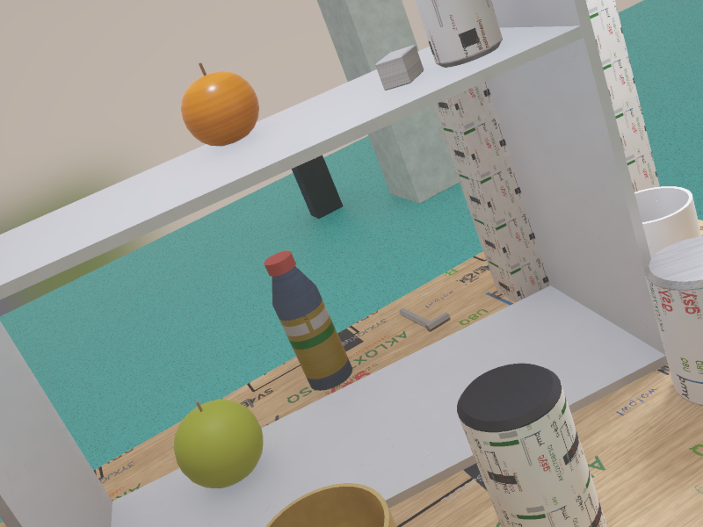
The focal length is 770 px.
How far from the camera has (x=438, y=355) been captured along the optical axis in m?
0.769

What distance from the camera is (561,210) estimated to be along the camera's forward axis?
70.0 cm

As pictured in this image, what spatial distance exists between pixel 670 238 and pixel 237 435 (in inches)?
16.60

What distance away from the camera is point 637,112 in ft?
2.590

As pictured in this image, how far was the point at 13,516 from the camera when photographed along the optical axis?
1.726ft

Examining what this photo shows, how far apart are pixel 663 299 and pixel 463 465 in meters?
0.200

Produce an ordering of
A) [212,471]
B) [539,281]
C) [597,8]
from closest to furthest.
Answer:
1. [212,471]
2. [597,8]
3. [539,281]

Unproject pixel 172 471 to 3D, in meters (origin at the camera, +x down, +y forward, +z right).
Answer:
(0.210, 0.776, -0.181)

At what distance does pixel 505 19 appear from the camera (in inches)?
25.09

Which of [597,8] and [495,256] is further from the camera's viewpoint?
[495,256]

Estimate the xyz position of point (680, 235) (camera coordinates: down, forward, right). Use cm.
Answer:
(-2.5, 68.9, 29.5)

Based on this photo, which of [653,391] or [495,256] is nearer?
[653,391]

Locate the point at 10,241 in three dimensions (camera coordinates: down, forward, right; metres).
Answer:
(-0.018, 0.610, -0.271)

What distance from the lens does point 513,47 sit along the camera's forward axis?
0.553 meters

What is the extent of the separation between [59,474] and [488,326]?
0.424m

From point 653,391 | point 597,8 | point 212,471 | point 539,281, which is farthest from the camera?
point 539,281

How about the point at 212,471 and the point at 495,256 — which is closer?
the point at 212,471

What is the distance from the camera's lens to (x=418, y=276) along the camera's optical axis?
2.959 meters

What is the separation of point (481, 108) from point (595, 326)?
0.762 ft

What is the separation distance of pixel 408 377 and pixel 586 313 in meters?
0.182

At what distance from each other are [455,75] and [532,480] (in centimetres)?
27.6

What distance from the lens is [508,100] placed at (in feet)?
2.309

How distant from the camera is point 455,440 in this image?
0.637 meters
